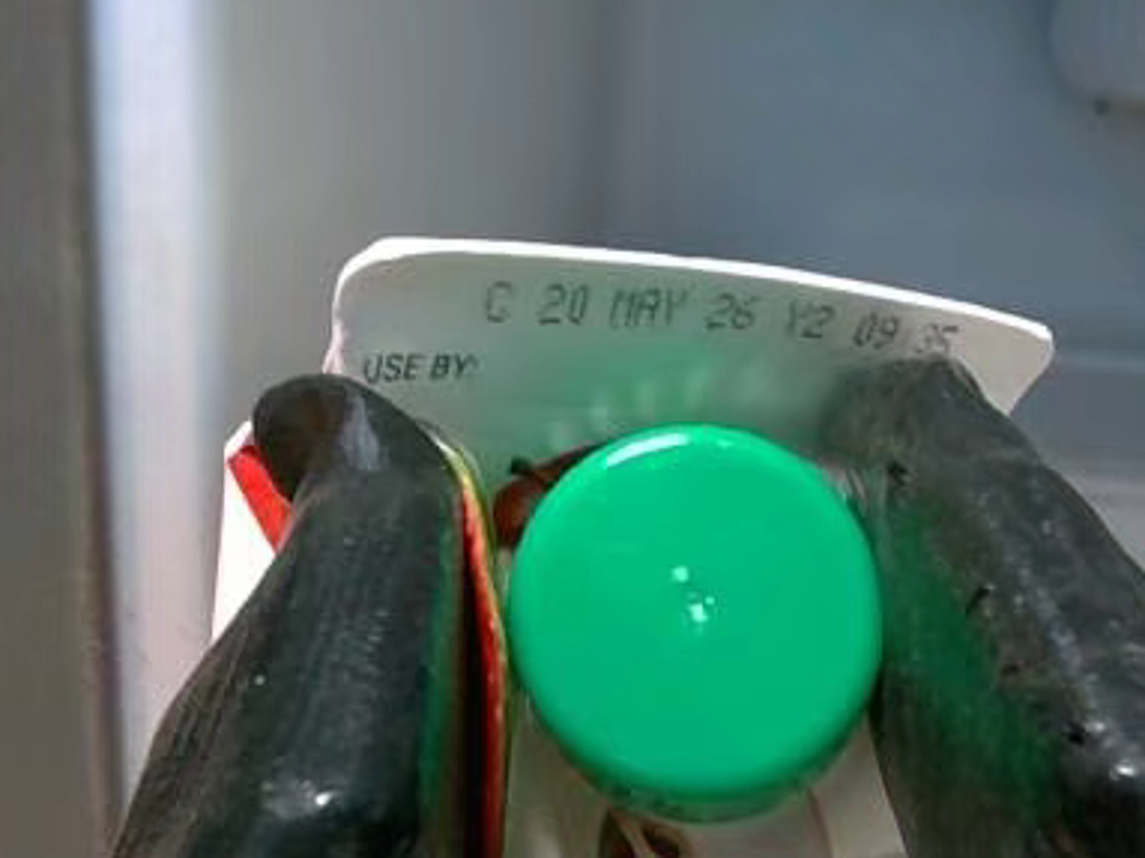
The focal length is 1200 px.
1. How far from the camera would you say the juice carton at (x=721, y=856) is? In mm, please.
Roughly 91 millimetres.
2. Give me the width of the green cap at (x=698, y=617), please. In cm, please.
Maybe 2.6 centimetres.
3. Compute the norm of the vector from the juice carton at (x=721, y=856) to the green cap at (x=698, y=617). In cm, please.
Around 2.2 centimetres, point to point.
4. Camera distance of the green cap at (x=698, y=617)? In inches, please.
Depth: 3.3 inches.
